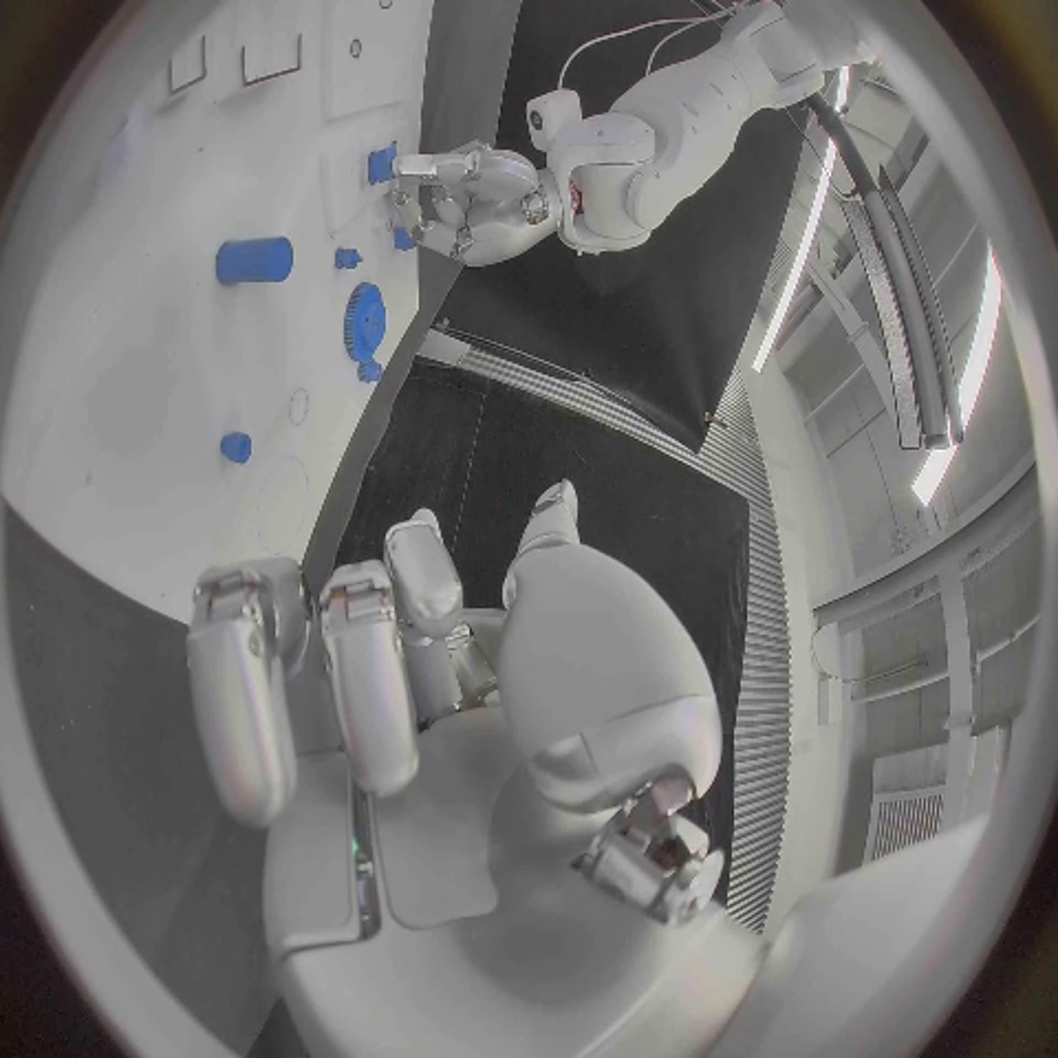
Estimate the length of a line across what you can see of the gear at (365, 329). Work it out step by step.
Real size ≈ 8.1 cm
Edges: (365, 283), (365, 382)
Apparent size = 382 − 283 = 99 px
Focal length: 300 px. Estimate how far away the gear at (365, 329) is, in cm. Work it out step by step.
Depth = focal length × real size / apparent size = 300 × 8.1 / 99 = 24.5 cm
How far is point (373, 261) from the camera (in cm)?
22.7
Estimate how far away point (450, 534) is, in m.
0.825
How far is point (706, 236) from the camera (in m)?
0.721
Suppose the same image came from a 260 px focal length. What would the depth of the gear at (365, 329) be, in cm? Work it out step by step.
Depth = focal length × real size / apparent size = 260 × 8.1 / 99 = 21.3 cm
